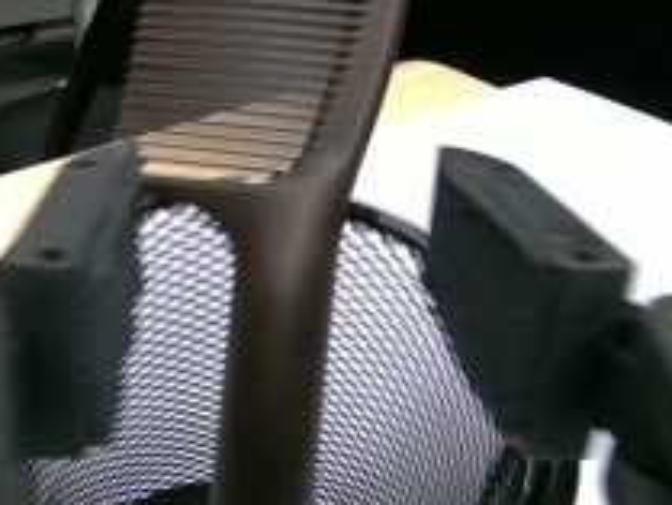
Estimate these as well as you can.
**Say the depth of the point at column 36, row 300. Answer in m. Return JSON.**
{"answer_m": 0.072}

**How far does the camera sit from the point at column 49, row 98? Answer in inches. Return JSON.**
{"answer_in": 32.2}

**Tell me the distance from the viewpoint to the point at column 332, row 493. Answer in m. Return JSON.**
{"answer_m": 0.178}

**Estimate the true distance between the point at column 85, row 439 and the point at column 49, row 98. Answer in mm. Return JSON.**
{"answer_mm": 835}

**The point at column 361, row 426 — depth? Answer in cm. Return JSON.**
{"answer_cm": 16.2}

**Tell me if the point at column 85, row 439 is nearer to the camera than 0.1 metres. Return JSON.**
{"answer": true}

